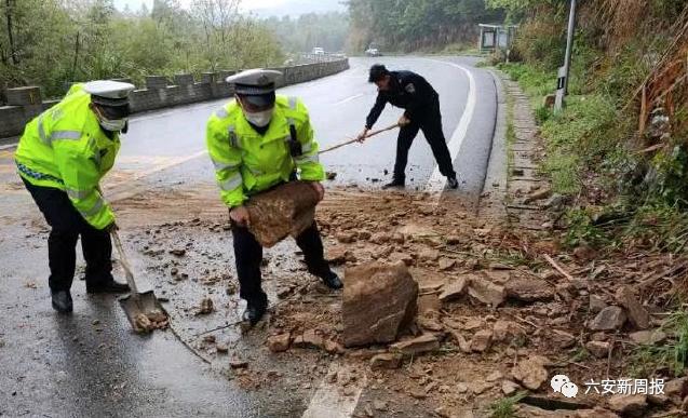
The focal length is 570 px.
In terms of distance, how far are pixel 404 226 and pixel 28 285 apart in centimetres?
311

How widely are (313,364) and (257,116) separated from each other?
4.72 feet

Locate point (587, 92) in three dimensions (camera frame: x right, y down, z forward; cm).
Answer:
(462, -222, 1082)

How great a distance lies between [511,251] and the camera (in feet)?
14.7

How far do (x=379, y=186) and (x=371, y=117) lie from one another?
0.83 meters

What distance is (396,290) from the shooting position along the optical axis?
3289 millimetres

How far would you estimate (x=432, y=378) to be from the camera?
9.80 ft

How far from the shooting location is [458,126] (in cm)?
1080

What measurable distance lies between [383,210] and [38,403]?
365cm

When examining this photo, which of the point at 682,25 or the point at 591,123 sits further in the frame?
the point at 591,123

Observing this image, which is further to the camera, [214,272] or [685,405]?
[214,272]

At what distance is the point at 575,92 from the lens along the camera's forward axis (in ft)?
38.1

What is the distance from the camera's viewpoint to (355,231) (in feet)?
16.7

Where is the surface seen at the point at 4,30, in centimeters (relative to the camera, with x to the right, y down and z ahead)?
(-761, -400, 1277)

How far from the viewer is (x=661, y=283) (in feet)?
11.5

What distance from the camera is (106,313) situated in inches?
151

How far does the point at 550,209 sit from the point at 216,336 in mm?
3532

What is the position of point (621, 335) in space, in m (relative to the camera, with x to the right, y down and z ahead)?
(1.53, 0.70, 3.13)

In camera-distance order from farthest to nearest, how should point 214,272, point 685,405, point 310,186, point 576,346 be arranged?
point 214,272 > point 310,186 > point 576,346 > point 685,405

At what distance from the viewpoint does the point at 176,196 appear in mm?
6402

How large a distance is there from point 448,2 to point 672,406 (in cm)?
6658

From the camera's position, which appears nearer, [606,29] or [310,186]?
[310,186]

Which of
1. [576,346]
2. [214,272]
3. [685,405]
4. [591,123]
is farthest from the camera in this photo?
[591,123]
